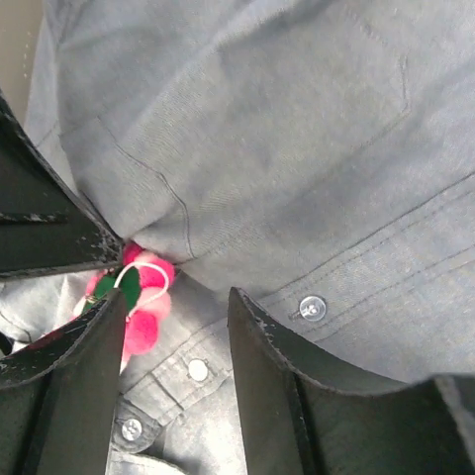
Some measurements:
<question>how much left or right till im lined up with the garment at [297, 148]
Use m. Answer in a sentence.</question>
<answer>I'd say 0.054m right.</answer>
<question>From the tips of the fingers, how far forward along the approach axis is the garment at [297, 148] (m)? Tell me briefly.</question>
<answer>About 0.064m along the axis.</answer>
<question>How far back from the lens is the pale button at [198, 370] (m)? Tell me briefly.</question>
<answer>Depth: 0.215m.</answer>
<question>Is the pale button at [198, 370] on the left or right of the gripper as seen in the photo? Tell me briefly.</question>
<answer>Right, that's it.</answer>
